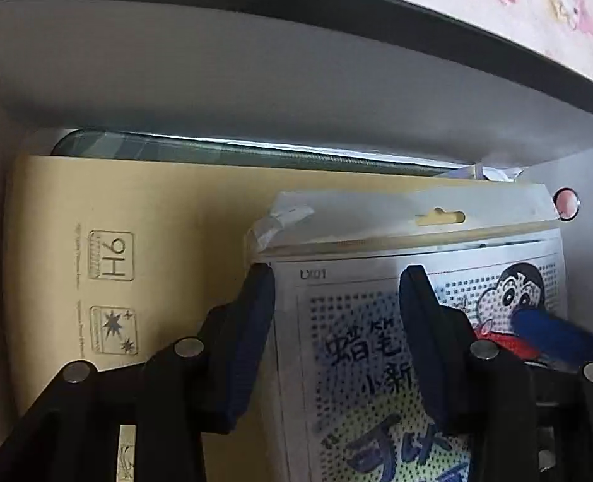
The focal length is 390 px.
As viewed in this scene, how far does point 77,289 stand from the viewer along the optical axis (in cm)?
13.1

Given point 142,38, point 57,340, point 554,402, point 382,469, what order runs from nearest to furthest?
point 554,402 < point 142,38 < point 57,340 < point 382,469

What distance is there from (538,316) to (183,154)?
0.173 m

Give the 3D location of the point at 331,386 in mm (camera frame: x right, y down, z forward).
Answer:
(12, 57, 143)

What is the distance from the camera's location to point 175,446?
6.2 cm

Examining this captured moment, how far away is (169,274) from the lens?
14.0 cm

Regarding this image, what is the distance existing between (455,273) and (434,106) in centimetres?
7.2

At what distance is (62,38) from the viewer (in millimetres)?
81

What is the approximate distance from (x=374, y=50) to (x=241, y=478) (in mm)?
160

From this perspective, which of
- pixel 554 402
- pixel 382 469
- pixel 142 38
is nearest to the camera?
pixel 554 402

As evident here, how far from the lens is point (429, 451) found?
154mm

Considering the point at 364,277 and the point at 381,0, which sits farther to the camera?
the point at 364,277

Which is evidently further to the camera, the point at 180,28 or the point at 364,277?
the point at 364,277

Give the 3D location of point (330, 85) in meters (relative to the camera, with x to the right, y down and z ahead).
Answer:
(0.011, -0.051, 0.119)

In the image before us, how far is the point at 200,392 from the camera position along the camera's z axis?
7.8cm

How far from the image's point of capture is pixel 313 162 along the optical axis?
0.549 feet

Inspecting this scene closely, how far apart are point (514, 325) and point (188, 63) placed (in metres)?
0.178

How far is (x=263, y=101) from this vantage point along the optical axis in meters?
0.129

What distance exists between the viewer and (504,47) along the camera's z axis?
9.4 centimetres

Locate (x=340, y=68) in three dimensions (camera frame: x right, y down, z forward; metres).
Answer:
(0.013, -0.052, 0.109)

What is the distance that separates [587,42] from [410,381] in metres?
0.329

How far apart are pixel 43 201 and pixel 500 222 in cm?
20.5

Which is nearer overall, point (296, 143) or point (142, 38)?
point (142, 38)
